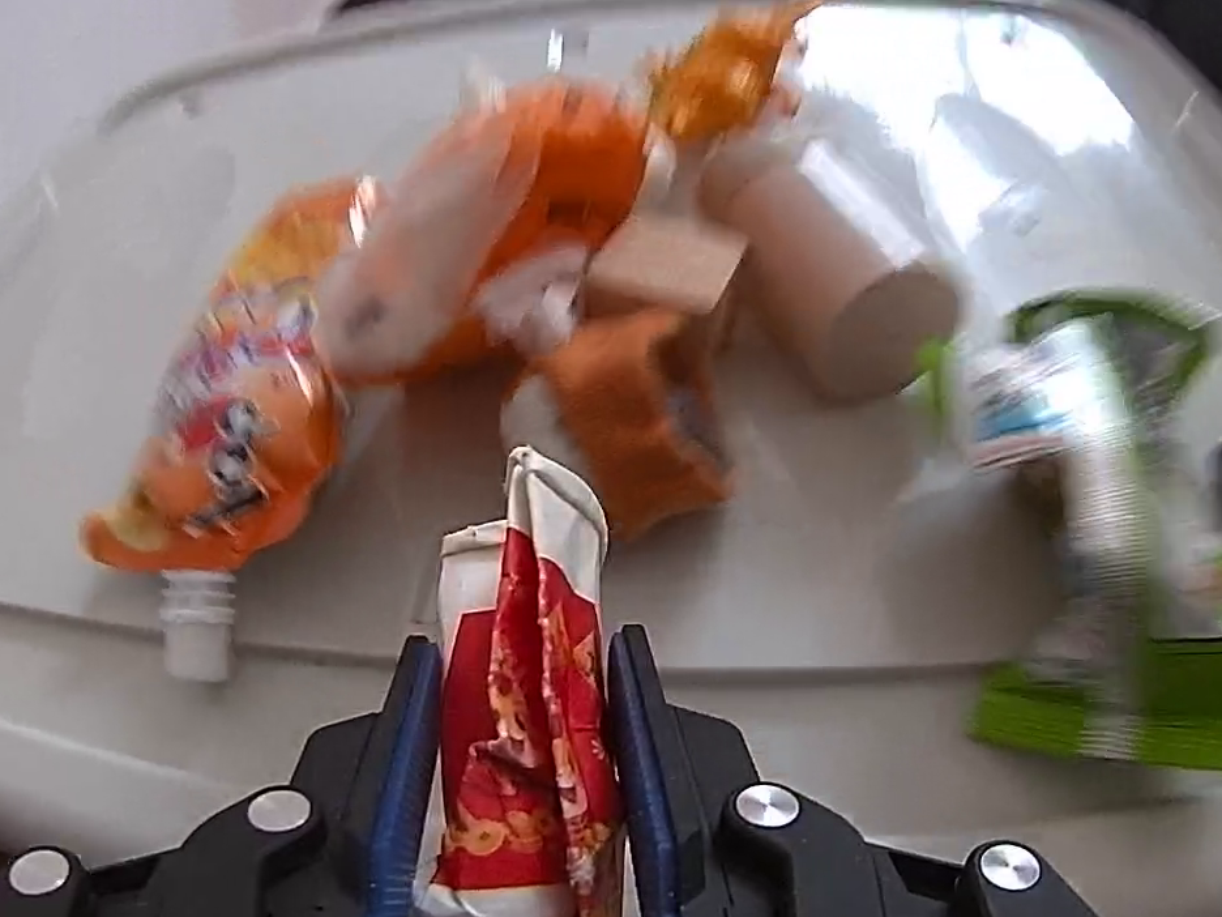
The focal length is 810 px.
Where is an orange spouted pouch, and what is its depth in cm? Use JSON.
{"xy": [247, 427], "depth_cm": 18.7}
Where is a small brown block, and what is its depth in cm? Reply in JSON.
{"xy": [653, 263], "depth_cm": 19.6}
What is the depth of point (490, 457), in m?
0.211
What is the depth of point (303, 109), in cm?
36.8
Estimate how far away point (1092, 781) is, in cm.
12.7
